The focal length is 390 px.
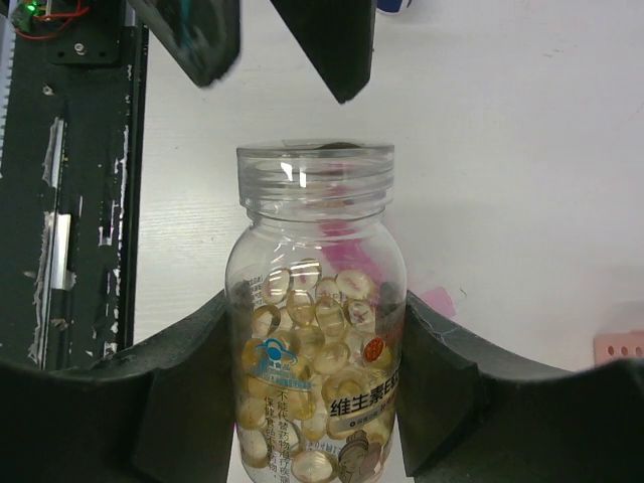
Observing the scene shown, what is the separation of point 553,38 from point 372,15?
0.435 meters

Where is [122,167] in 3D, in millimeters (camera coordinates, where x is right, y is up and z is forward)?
(-193, 73, 378)

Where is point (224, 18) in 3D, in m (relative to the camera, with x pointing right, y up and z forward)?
(-0.020, 0.046, 0.080)

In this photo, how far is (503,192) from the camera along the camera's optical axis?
0.403 meters

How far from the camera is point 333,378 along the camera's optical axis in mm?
92

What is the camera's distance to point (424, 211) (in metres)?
0.392

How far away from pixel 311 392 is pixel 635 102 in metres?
0.537

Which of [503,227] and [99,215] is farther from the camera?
[503,227]

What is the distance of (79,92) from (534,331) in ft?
1.657

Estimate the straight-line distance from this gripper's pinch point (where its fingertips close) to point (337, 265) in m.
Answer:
0.064

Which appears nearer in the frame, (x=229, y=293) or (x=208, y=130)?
(x=229, y=293)

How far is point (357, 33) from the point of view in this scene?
13.5 centimetres

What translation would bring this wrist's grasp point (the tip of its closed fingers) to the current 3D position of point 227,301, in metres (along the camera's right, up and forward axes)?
(-0.024, 0.001, -0.041)

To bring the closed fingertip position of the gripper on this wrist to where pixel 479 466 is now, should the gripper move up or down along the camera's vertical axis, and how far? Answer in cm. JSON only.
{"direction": "down", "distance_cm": 2.3}

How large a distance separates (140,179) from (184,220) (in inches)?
2.40

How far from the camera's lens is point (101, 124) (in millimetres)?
385

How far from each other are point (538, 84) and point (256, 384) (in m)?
0.479

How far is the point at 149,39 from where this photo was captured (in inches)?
16.29

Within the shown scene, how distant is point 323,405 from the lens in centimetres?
9.4

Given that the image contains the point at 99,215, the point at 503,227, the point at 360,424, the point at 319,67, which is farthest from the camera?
the point at 503,227

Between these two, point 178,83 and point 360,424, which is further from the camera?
point 178,83

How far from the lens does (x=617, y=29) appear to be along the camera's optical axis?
462mm

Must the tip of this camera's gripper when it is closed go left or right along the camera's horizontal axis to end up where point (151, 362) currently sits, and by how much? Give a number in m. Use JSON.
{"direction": "left", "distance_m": 0.030}

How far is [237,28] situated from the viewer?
0.276 ft

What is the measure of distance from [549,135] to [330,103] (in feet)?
0.790

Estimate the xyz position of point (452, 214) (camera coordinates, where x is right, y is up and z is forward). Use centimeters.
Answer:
(13.1, 2.8, 39.4)

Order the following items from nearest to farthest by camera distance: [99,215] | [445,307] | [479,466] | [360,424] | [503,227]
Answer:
[479,466] → [360,424] → [445,307] → [99,215] → [503,227]
